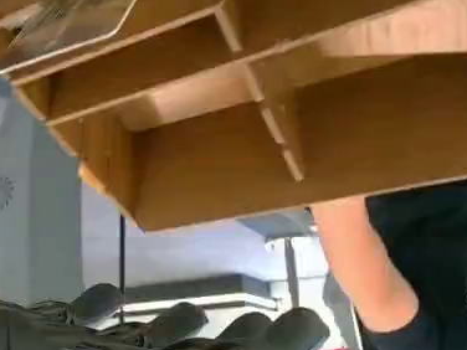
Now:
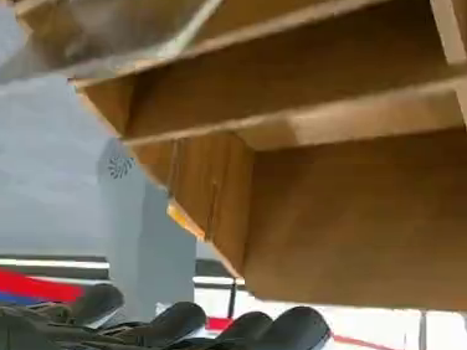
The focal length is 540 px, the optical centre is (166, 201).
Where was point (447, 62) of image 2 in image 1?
[232, 52]
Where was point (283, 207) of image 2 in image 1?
[157, 167]
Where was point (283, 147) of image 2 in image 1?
[149, 127]
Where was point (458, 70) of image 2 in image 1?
[238, 55]
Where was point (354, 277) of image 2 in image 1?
[207, 201]
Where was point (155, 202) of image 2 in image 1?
[41, 228]
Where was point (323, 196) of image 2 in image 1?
[182, 155]
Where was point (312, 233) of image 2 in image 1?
[178, 180]
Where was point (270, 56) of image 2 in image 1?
[138, 58]
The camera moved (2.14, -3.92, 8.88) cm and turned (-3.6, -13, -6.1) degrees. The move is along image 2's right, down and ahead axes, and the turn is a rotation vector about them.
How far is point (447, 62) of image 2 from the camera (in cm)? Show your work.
Same point in image 1: (232, 52)
Lens distortion: small
Without the rotation = (232, 52) rotated by (3.6, 13, 6.1) degrees = (384, 20)
Parallax in x = 384 - 447 = -63 px
Pixels from centre = 384 - 166 = 218 px
Depth = (focal length * move right - pixels from centre * move ahead) / parallax = (540 * 2.14 - 218 * 8.88) / (-63) = (1155.6 - 1935.84) / (-63) = -780.24 / (-63) = 12.4 cm
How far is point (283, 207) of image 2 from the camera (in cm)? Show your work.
Same point in image 1: (157, 167)
Lens distortion: small
Without the rotation = (157, 167) rotated by (3.6, 13, 6.1) degrees = (287, 137)
Parallax in y = 137 - 207 = -70 px
Pixels from centre = 137 - 201 = -64 px
Depth = (focal length * move down - pixels from centre * move ahead) / parallax = (540 * (-3.92) - (-64) * 8.88) / (-70) = (-2116.8 - (-568.32)) / (-70) = -1548.48 / (-70) = 22.1 cm
